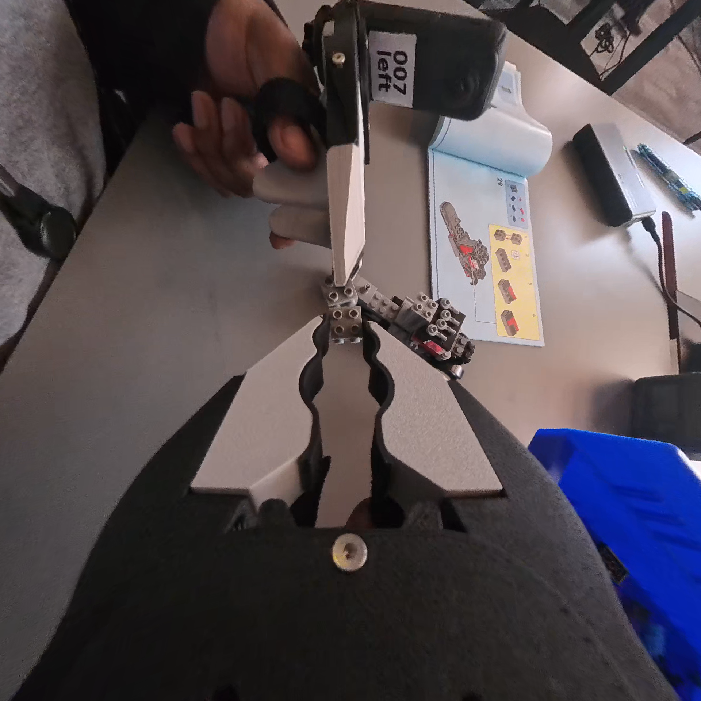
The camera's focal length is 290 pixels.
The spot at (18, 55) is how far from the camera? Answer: About 6 in.
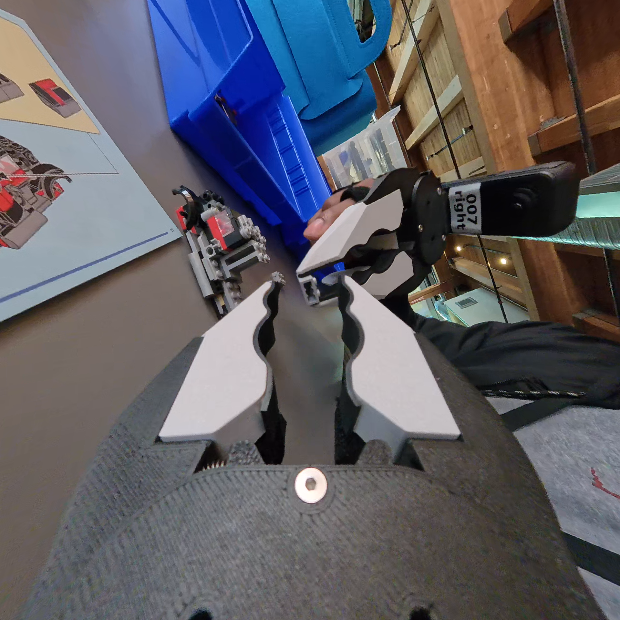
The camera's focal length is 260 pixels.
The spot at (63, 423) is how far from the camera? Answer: About 3 in.
